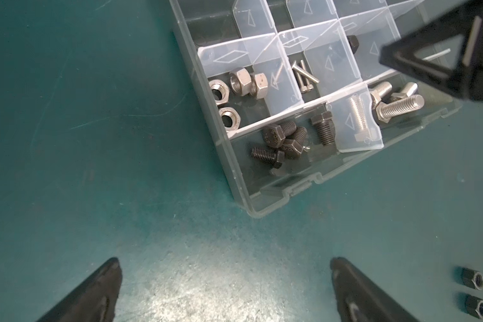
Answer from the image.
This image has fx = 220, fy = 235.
Looking down the gripper's axis, the fingertips are behind the black nut @ <472, 278> by eleven centimetres.
Pointing the fingers straight at the silver nut @ <240, 79> calls for a shift of two centimetres right and five centimetres up.
In the wrist camera view, aligning the jaws with the black nut @ <472, 278> takes a move of thirty-two centimetres right and seventeen centimetres down.
Horizontally, the container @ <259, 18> is offset from the gripper to the right.
